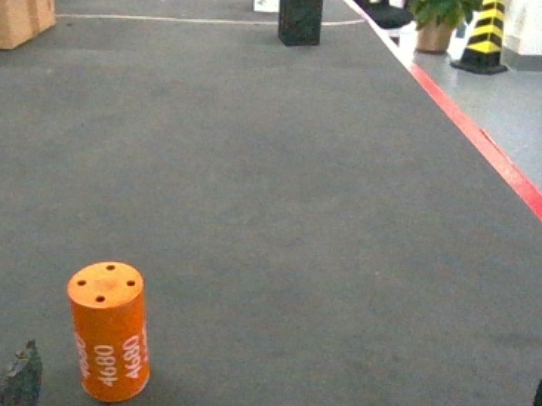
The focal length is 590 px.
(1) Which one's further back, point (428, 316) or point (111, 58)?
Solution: Point (111, 58), by depth.
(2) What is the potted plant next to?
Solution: The potted plant is next to a black and yellow striped cone.
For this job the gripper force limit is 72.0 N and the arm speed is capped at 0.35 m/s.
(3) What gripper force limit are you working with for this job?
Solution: The gripper force limit for this job is 72.0 N.
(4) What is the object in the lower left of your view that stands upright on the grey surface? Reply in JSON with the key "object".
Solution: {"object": "orange cylinder"}
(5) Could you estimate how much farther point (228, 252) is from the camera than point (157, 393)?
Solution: Point (228, 252) sits 16.1 cm further back.
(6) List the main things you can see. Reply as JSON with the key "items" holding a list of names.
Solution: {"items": ["orange cylinder", "cardboard box", "black box-shaped object", "potted plant", "black and yellow striped cone", "grey mat", "red line"]}
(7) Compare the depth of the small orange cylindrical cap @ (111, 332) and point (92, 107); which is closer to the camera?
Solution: The small orange cylindrical cap @ (111, 332) is the nearer one.
